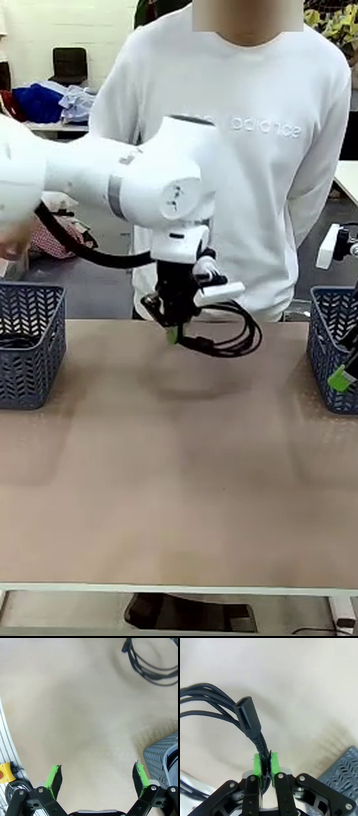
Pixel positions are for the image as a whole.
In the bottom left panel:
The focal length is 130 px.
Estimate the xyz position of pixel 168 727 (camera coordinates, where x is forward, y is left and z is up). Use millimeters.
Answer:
(325, -217, -1)

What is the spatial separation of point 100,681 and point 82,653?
0.10m

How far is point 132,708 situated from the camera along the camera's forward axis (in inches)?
13.00

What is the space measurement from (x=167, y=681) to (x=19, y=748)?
0.46 metres

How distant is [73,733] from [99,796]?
177 mm

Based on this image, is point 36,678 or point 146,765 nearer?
point 146,765

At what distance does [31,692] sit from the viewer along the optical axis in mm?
339

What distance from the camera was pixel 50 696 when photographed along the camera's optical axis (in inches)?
13.27

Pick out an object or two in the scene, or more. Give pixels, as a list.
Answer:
- held cable [158,665]

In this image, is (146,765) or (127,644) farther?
(127,644)

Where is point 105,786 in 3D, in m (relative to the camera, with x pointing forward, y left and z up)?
(0.320, -0.042, -0.152)

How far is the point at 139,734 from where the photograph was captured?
1.069 ft

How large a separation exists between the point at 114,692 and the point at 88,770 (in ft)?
0.68

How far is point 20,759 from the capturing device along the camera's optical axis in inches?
12.97

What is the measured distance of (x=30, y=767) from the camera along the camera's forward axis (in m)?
0.33

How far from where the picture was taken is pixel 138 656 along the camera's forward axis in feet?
1.11

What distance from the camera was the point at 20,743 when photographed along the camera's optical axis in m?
0.33
